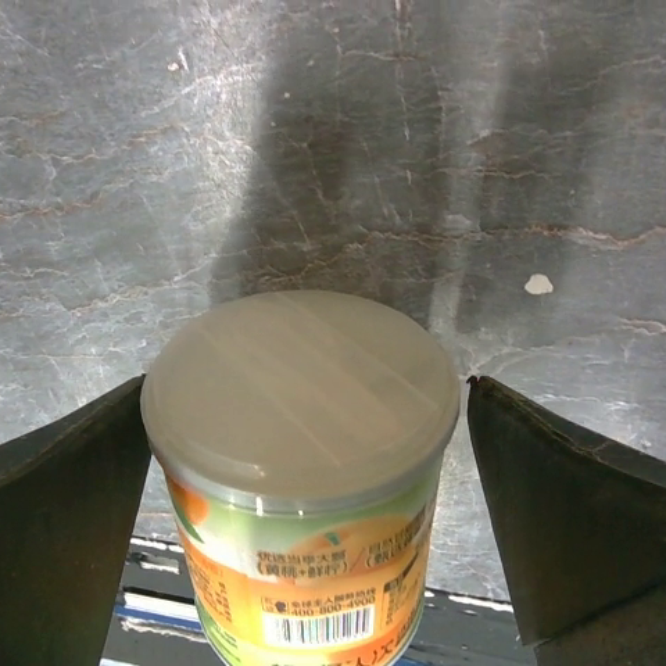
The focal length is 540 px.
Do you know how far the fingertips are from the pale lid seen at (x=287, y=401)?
Looks like 0.032m.
